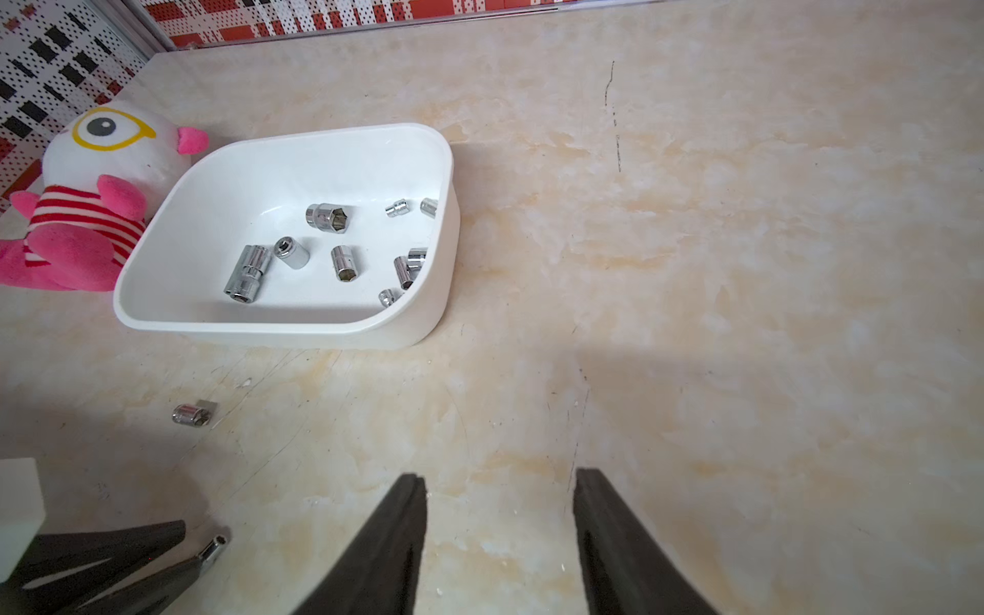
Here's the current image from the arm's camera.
Does the end effector need a leftward or rightward shift to align with the slim chrome socket near (343, 261)? -> left
how far forward along the gripper's pointing direction is the slim chrome socket near (343, 261) relative to the finger tips
I need it in centimetres. Digits only. -> 21.0
